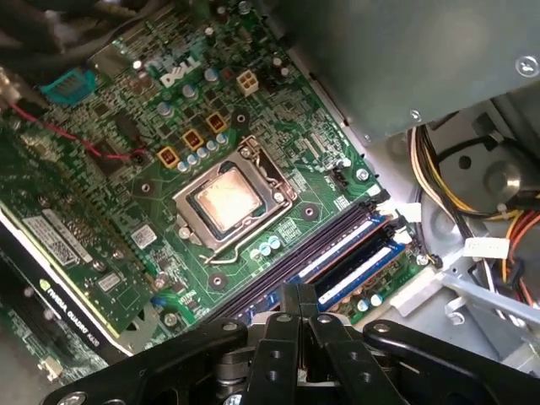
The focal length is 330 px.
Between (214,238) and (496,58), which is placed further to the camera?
(214,238)

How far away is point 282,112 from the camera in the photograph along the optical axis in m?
0.216

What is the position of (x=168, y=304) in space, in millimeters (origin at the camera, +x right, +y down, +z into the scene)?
(-66, 63, 215)

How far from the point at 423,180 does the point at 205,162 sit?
147mm

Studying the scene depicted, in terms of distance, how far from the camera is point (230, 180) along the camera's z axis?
0.690 ft

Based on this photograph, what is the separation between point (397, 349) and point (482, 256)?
14.5 cm

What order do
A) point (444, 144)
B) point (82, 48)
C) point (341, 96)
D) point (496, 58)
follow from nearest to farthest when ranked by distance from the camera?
point (496, 58) < point (82, 48) < point (341, 96) < point (444, 144)

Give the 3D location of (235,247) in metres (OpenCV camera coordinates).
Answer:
(-0.022, 0.027, 0.213)

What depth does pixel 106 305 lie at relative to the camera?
14.9cm

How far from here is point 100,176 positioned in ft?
0.683

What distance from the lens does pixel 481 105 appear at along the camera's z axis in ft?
0.780

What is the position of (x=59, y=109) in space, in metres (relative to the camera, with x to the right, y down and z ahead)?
(-0.131, -0.060, 0.204)

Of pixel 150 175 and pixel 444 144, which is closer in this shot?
pixel 150 175

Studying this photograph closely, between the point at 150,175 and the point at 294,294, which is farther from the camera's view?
the point at 150,175

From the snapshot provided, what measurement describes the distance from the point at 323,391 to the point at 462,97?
112 mm

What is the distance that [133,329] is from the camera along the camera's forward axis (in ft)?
0.542

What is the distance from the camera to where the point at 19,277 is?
0.200m

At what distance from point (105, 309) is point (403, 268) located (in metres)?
0.185

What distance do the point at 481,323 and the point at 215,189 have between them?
8.16 inches

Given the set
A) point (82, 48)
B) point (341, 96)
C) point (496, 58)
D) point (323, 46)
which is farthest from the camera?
point (341, 96)

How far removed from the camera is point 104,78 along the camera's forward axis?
0.205 meters

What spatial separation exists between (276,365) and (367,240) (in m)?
0.136

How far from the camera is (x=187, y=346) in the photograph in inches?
3.90
